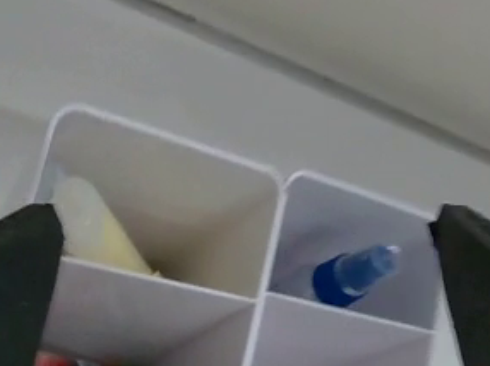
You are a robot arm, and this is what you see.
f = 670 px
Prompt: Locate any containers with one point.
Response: [341, 363]

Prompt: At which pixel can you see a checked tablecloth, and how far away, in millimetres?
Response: Not visible.

